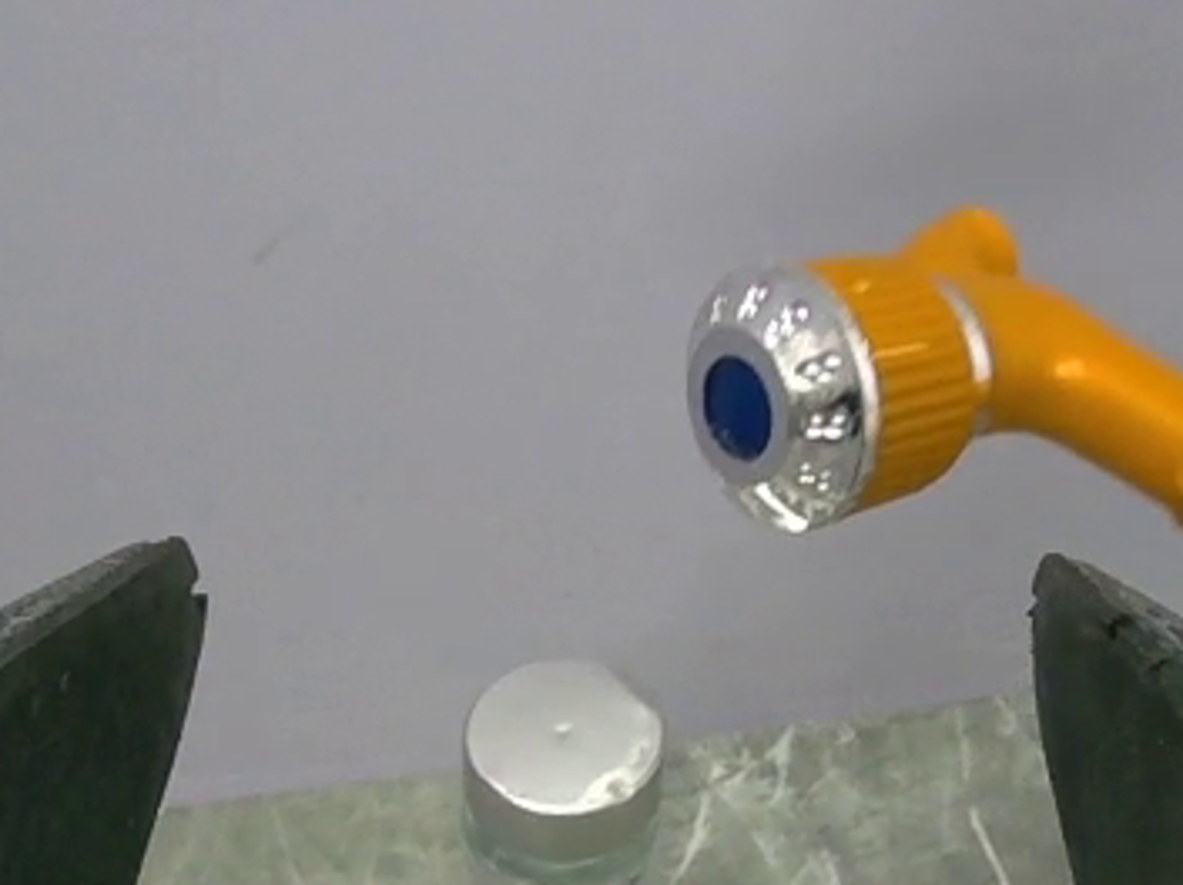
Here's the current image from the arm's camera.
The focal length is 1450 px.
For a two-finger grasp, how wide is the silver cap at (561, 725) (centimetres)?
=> I'd estimate 3.1 cm.
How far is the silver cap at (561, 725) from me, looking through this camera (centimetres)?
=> 23.5 cm or so.
